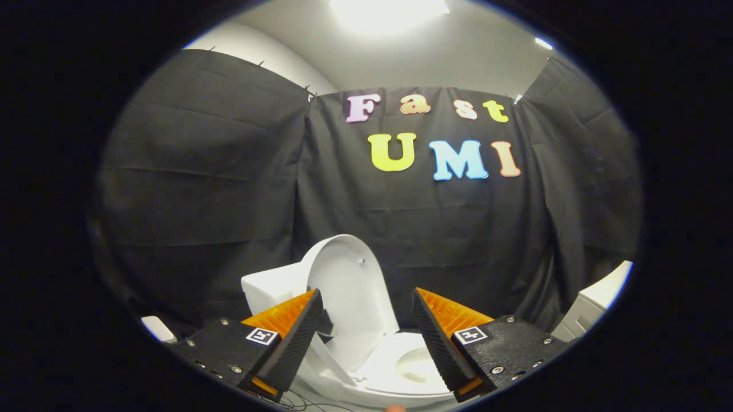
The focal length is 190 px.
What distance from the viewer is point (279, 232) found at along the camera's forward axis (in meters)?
0.983

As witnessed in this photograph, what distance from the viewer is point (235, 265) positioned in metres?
0.701

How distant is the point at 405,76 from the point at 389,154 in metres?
2.193

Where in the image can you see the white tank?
(269, 289)

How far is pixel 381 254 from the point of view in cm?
105.0

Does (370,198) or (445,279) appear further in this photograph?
(370,198)

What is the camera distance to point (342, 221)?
112.2 centimetres

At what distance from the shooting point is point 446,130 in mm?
1156

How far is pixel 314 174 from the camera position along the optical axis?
1.174 meters

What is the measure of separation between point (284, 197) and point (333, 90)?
2716mm

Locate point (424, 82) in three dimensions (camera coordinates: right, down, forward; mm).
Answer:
(797, -2342, 2133)

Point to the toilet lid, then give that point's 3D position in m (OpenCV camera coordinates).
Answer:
[349, 286], at (-0.059, 0.209, 0.434)

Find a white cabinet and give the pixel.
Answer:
[595, 306]

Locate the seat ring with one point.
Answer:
(412,360)

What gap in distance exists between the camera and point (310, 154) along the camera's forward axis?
1.220 meters

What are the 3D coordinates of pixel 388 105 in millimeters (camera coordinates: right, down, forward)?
(131, -1026, 1310)

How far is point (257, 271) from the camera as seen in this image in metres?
0.803

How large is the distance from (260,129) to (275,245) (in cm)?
85.7

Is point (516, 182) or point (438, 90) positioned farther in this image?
point (438, 90)

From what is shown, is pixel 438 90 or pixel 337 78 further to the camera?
pixel 337 78

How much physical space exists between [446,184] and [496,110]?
0.988 meters
